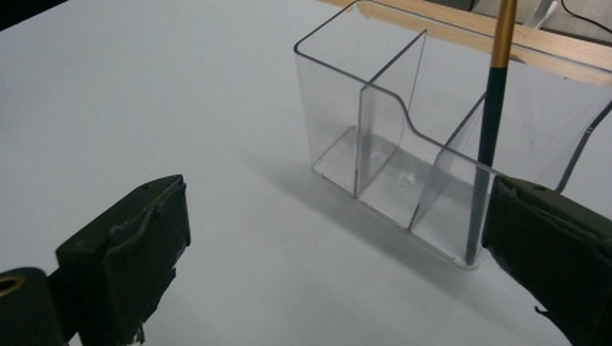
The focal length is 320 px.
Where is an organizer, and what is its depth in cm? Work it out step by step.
Pixel: (394, 65)
Endpoints: (301, 99), (567, 178)
Span in the image = sqrt((567 - 301)^2 + (178 - 99)^2) = 277 px
True span: about 12.4 cm
Depth = focal length * true span / span in the image = 320 * 12.4 / 277 = 14.3 cm
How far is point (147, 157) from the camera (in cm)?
26.2
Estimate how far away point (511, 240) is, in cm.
7.8
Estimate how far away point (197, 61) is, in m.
0.336
